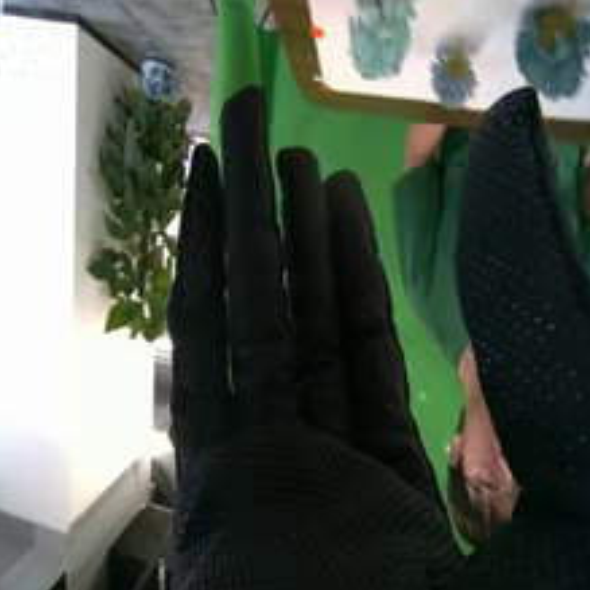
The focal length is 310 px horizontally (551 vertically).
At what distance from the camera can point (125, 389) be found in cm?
326.9

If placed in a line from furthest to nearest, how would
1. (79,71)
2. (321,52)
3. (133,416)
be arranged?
(133,416), (79,71), (321,52)

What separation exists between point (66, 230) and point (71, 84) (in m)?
0.652

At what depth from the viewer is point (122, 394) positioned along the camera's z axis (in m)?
3.239

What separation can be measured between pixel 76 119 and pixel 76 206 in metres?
0.396

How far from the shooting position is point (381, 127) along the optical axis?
1.241 metres

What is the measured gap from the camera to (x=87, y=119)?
8.429ft

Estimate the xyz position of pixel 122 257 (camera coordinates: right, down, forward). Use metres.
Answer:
(-1.649, -0.203, 2.920)

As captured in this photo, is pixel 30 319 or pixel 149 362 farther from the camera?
pixel 149 362

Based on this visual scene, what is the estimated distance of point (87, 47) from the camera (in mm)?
2493

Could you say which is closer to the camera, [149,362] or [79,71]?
[79,71]

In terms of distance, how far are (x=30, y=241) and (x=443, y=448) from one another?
310.5cm

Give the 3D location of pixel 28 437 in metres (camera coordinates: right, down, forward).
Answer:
(-2.261, 0.682, 2.593)

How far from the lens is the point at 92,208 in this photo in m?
2.722

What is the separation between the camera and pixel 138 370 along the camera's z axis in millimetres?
3491

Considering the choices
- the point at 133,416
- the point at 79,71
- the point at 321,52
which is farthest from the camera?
the point at 133,416

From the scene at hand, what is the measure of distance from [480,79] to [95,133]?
3.125 meters

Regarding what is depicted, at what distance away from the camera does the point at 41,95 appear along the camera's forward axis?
241.8 centimetres

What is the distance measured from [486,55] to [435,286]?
62.9 cm

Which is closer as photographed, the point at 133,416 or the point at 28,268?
the point at 28,268

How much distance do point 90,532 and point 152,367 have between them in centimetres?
118.6

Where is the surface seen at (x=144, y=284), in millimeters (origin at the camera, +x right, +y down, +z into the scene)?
(-1465, -58, 2968)

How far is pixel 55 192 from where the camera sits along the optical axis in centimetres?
247.8
